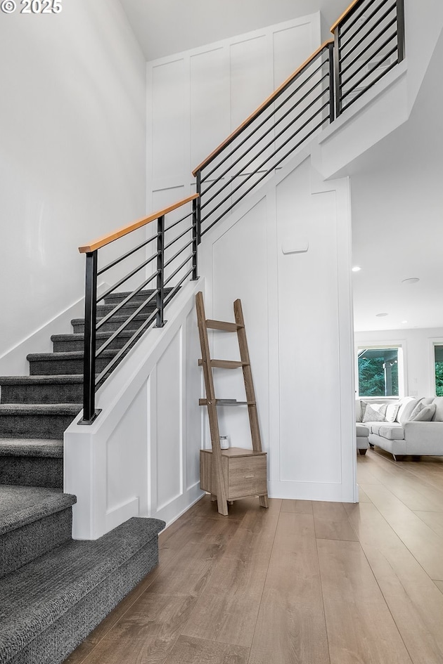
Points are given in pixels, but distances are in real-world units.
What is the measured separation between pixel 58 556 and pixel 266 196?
286cm

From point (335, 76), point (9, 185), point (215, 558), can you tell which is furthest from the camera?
point (335, 76)

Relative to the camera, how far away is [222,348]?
3.54 meters

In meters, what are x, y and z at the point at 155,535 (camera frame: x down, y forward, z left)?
(0.90, 1.96, 0.29)

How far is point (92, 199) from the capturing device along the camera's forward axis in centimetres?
384

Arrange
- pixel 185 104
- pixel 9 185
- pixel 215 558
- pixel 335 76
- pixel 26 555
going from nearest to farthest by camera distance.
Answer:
pixel 26 555
pixel 215 558
pixel 9 185
pixel 335 76
pixel 185 104

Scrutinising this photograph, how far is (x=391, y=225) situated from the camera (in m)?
4.18

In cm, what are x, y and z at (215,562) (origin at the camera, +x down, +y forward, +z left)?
(105, 203, 3)

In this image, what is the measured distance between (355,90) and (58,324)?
4.23 metres

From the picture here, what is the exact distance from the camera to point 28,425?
89.2 inches

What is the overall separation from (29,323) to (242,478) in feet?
5.72

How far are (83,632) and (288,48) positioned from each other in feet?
16.6

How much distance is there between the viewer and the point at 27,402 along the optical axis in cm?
255

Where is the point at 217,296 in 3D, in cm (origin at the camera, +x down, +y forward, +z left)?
(-28, 359, 3)

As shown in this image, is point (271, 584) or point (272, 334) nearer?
point (271, 584)

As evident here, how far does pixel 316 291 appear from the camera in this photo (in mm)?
3324

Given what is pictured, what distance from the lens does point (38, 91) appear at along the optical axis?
3168mm

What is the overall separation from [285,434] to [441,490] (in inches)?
58.9

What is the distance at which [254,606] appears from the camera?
161cm

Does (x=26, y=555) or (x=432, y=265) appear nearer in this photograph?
(x=26, y=555)

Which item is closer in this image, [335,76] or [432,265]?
[335,76]

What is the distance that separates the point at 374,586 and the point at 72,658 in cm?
116

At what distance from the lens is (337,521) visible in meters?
2.67
